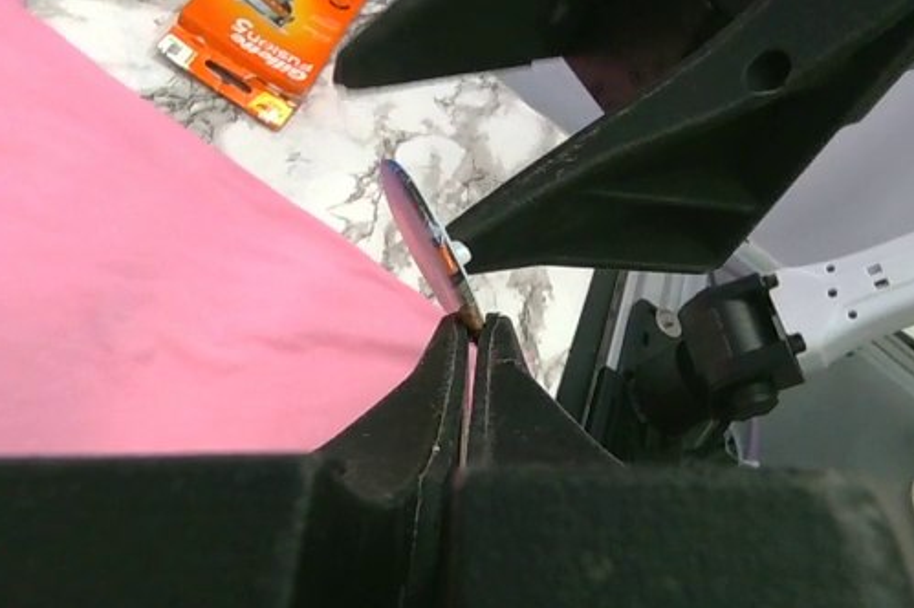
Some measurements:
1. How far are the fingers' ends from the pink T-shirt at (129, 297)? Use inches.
About 12.6 in straight-line.
